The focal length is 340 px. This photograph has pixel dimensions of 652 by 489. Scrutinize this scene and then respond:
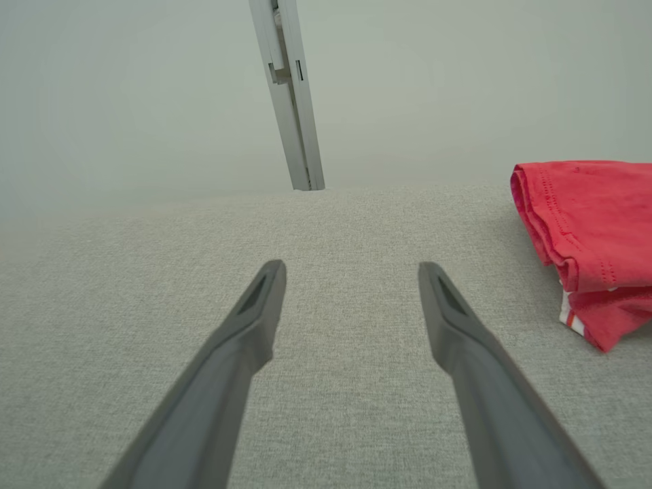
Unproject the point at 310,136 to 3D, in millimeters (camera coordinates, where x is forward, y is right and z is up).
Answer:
(715, -31, 229)

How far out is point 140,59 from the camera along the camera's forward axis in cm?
66.3

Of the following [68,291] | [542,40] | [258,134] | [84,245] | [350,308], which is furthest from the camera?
[258,134]

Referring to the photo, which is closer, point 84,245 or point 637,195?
point 637,195

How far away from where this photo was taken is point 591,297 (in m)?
0.19

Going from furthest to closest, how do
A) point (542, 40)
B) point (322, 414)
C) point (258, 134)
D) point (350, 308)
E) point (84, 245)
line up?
1. point (258, 134)
2. point (542, 40)
3. point (84, 245)
4. point (350, 308)
5. point (322, 414)

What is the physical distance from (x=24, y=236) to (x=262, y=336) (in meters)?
0.56

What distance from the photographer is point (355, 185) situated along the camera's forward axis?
0.76 m

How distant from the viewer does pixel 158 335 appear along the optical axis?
0.841 ft

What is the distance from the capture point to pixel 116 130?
2.468 ft

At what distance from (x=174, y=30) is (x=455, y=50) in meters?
0.52

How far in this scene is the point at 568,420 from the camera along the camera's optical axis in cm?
16.5

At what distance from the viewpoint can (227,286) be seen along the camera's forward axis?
0.29m

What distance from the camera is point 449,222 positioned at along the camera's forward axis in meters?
0.33

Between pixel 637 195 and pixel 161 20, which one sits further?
pixel 161 20

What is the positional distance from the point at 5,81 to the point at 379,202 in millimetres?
854

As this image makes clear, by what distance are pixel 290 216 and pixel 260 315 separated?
0.31 meters

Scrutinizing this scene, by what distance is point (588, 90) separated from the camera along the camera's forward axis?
598mm

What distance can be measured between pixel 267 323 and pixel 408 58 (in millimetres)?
658

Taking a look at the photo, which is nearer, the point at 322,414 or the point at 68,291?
the point at 322,414

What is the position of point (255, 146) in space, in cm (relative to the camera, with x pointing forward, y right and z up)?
(73.8, -15.2, 21.4)

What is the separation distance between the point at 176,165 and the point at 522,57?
74.5 centimetres

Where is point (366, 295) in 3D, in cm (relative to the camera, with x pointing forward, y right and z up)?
(25.5, 3.1, -3.9)
